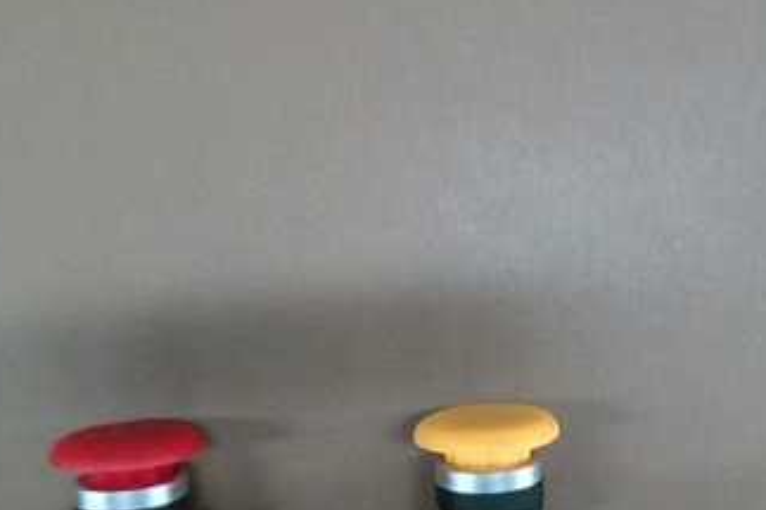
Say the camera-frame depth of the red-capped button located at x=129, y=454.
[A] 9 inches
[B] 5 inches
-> [A] 9 inches
